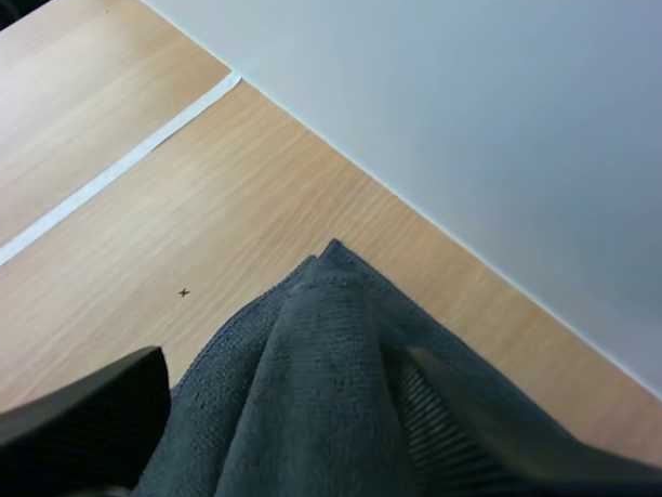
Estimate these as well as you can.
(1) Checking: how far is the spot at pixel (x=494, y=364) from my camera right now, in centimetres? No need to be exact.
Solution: ~18 centimetres
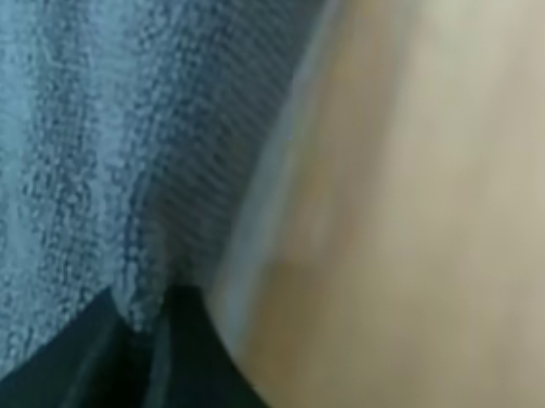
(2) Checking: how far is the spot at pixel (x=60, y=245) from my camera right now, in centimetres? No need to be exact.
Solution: ~14 centimetres
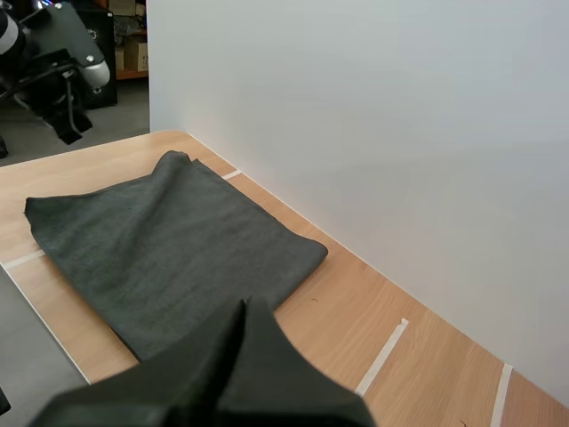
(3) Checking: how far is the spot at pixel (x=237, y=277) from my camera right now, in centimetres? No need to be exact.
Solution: ~53 centimetres
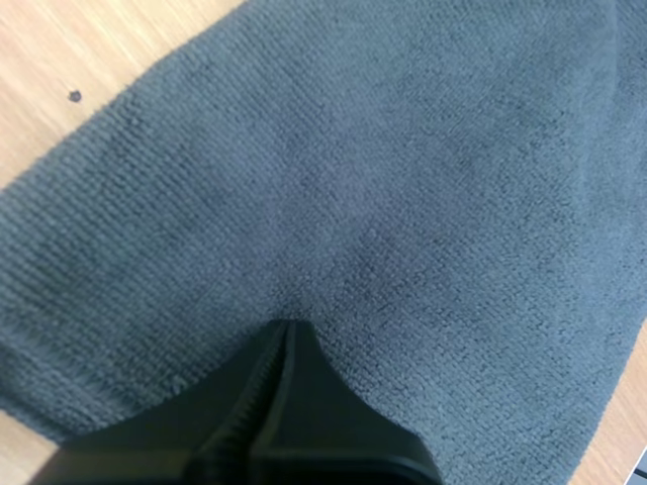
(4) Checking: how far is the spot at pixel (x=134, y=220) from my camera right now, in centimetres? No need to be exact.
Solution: ~10 centimetres
